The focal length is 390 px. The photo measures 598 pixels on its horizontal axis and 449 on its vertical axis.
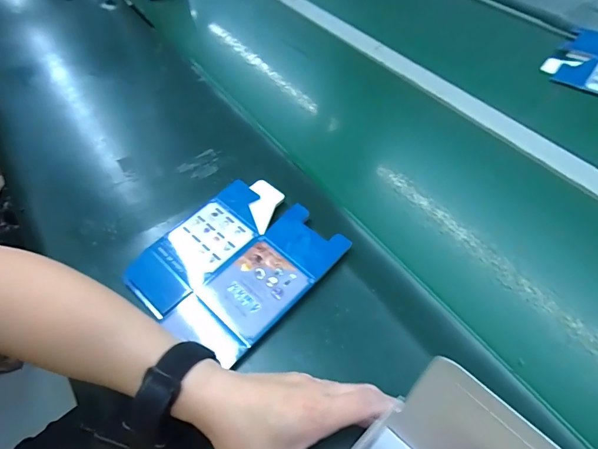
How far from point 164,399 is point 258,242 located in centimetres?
19.3

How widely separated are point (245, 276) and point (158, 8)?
707 mm

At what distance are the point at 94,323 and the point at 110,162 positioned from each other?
295 millimetres

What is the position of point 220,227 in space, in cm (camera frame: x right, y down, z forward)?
(-8.6, 0.3, 42.8)

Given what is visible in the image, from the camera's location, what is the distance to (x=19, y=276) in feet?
0.93

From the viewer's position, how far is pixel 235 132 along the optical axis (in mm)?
561

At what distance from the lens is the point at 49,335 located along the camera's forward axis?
26.6 cm

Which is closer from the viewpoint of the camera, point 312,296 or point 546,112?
point 312,296

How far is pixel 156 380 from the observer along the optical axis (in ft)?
0.83

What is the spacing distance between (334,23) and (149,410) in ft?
2.32

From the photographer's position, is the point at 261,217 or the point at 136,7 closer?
the point at 261,217

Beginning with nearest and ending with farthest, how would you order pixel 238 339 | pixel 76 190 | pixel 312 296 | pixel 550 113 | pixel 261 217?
pixel 238 339 < pixel 312 296 < pixel 261 217 < pixel 76 190 < pixel 550 113

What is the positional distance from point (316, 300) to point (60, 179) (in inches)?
14.99

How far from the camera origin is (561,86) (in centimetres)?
56.9

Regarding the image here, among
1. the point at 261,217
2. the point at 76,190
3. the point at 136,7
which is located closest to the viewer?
the point at 261,217

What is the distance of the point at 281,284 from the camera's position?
385mm

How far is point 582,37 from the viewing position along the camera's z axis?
0.61 meters

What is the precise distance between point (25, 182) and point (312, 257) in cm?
39.7

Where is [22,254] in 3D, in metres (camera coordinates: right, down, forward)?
(-0.213, 0.023, 0.300)

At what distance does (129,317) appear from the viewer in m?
0.29

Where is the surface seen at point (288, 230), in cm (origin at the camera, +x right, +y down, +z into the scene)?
(-1.1, 0.6, 41.7)

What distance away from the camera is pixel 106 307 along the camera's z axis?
290 mm

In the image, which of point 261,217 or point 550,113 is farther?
point 550,113
